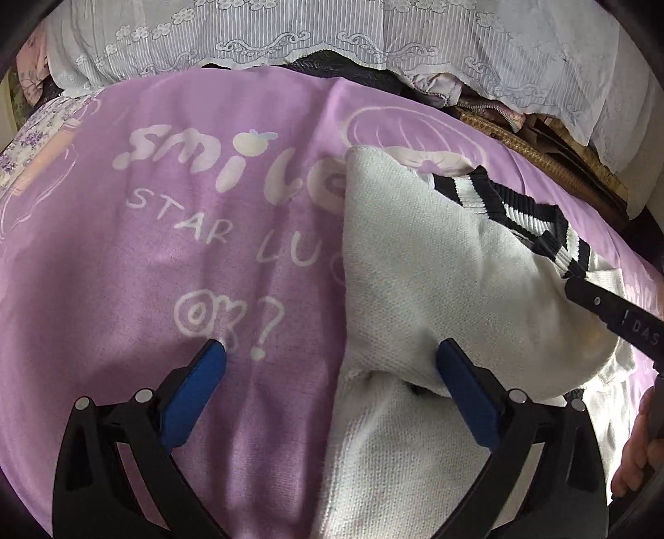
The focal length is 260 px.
Which of the spot at pixel [469, 209] or the spot at pixel [258, 346] is the shorter distance from the camera? Return JSON.
Answer: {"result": "spot at pixel [258, 346]"}
Say the depth of the spot at pixel [531, 367]. Report lengths in cm. Round it. Return JSON.
Answer: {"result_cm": 11}
camera distance: the spot at pixel [535, 213] less than the spot at pixel [317, 294]? Return JSON.
Answer: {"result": false}
For this image, determine the depth of the spot at pixel [218, 121]. Report lengths in cm. Round it. Return JSON.
Answer: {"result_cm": 19}
Find the distance between the spot at pixel [195, 74] and the camera. Report lengths in cm. Round it. Return JSON.
Answer: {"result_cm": 26}
need distance the spot at pixel [258, 346] to the spot at pixel [531, 367]
Report lengths in cm. Round it. Return JSON.
Answer: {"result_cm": 16}
